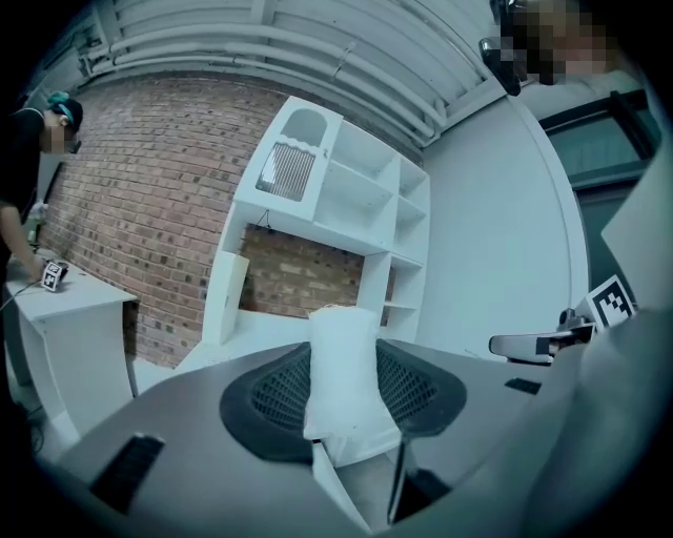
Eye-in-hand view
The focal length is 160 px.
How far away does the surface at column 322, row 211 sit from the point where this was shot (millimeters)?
approximately 844 mm

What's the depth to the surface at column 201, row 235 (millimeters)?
approximately 653 mm

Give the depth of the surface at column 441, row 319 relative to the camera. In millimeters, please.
approximately 1000 mm

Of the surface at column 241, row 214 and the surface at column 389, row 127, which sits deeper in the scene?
the surface at column 389, row 127

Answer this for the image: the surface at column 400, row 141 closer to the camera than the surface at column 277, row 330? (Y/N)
N

